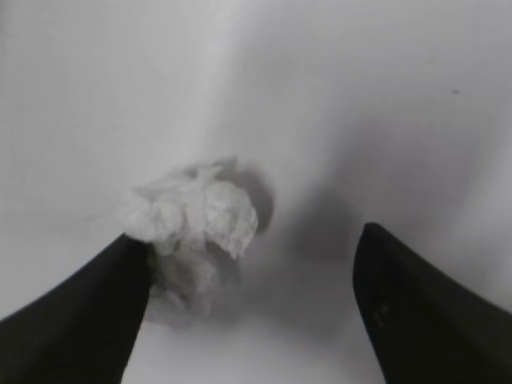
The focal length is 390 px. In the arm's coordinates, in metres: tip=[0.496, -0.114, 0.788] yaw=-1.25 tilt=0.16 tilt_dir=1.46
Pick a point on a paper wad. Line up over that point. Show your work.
Paper wad: pixel (193, 225)
Going straight down, the gripper lands at: (259, 234)
Gap right in the image ≈ -0.018 m
Gap up in the image ≈ 0.012 m
Image right, in the arm's axes = (cos(yaw), sin(yaw)) = (cos(-1.25), sin(-1.25)) = (0.315, -0.949)
Image up, in the arm's axes = (-sin(yaw), cos(yaw)) = (0.949, 0.315)
Move = gap right × image right + gap up × image up = -0.018 × (0.315, -0.949) + 0.012 × (0.949, 0.315) = (0.006, 0.021) m
Goal = tip + move = (0.496, -0.114) + (0.006, 0.021) = (0.502, -0.093) m
Length of the move = √(0.006² + 0.021²) = 0.022 m
Already lined up (within 0.02 m)? 0.022 ≥ 0.02, so no
